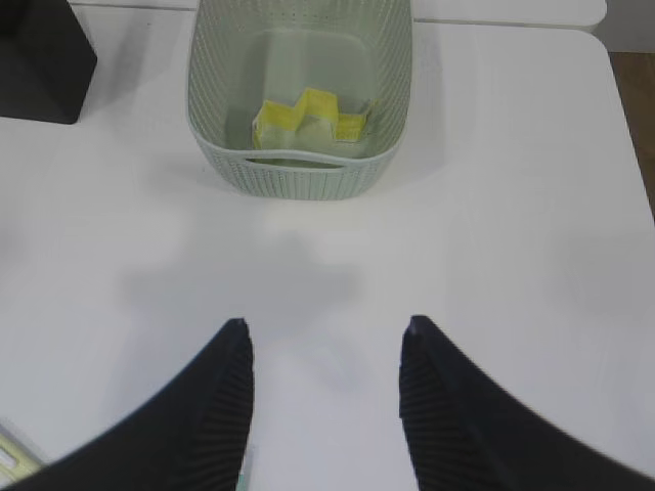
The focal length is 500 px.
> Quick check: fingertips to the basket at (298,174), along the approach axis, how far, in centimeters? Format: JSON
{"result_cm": 22.6}
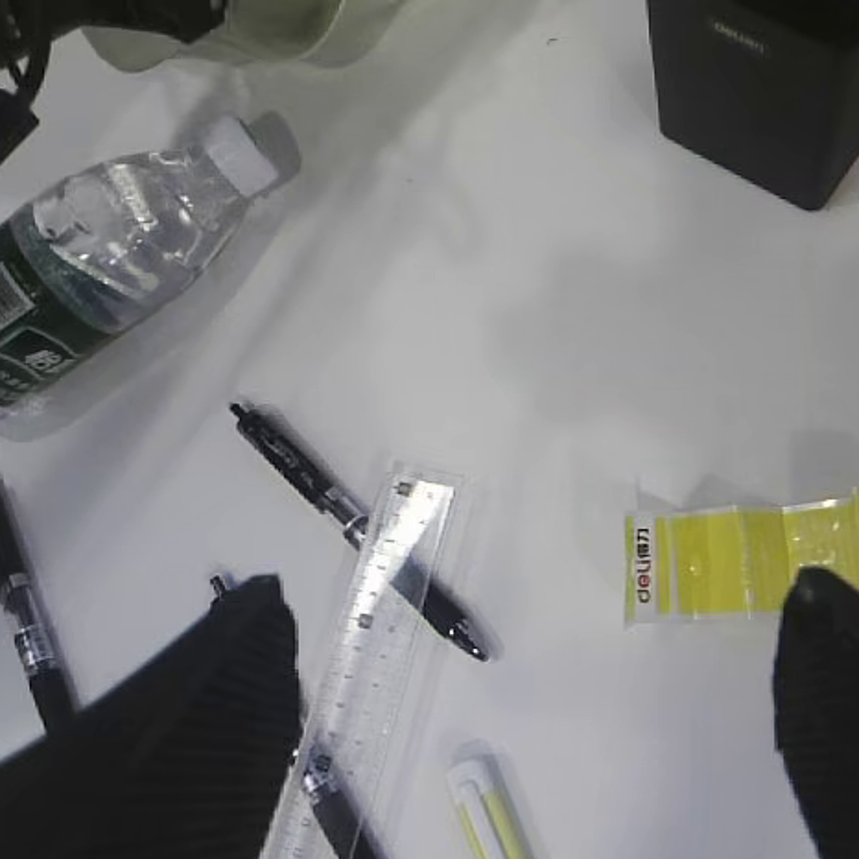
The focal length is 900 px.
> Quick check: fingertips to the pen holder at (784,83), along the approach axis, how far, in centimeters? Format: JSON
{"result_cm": 19.9}
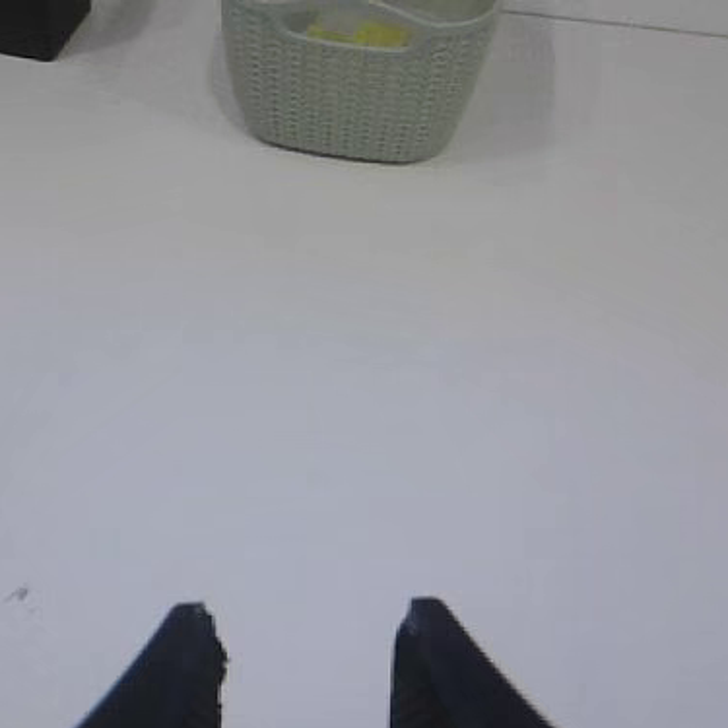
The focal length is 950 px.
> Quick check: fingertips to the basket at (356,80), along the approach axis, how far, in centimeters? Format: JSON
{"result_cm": 43.5}
